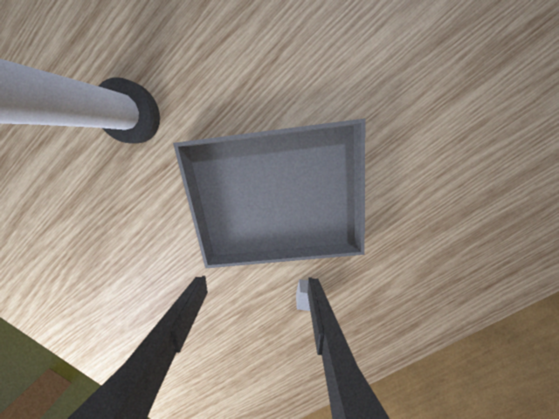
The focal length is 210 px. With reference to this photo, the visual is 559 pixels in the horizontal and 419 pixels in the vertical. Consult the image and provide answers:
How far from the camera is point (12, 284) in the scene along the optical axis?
43.1 centimetres

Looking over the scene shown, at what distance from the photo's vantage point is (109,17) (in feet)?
0.945

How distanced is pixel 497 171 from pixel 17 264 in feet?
2.944

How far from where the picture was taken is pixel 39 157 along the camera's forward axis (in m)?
0.350

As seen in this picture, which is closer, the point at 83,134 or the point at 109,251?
the point at 83,134

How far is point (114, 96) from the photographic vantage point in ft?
0.876

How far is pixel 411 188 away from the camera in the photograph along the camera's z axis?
347 mm

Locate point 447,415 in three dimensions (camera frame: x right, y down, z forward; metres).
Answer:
(0.414, 0.507, 0.511)

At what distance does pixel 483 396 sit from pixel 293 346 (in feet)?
1.576

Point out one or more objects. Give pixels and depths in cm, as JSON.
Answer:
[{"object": "tray", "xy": [277, 194], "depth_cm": 35.3}, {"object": "block", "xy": [302, 295], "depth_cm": 37.2}]

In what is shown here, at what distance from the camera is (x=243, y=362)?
18.85 inches

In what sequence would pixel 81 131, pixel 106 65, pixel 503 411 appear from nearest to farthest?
pixel 106 65
pixel 81 131
pixel 503 411

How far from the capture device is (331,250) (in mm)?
358

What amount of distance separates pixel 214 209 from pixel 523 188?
1.698ft

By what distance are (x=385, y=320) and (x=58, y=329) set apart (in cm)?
71.9

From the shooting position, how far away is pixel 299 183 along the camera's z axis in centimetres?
34.7

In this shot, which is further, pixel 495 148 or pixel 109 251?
pixel 109 251

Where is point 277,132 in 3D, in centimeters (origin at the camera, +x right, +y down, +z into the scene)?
(-0.3, -10.9, 29.2)
